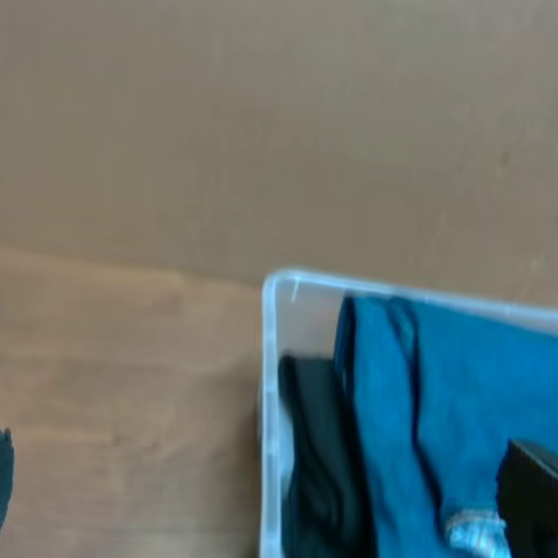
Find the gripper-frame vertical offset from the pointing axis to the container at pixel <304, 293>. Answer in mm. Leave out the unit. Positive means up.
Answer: -141
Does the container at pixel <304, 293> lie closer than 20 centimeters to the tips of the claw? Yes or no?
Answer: no
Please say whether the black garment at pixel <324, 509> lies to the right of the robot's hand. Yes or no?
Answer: yes
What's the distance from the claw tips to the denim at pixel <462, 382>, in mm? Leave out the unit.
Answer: 312
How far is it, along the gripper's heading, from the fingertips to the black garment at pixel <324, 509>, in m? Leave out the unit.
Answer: 0.158
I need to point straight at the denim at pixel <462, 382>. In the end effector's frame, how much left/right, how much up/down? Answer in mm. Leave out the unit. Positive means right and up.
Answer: [151, -154]
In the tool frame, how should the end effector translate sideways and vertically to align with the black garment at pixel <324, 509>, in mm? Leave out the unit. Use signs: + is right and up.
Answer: [46, -206]
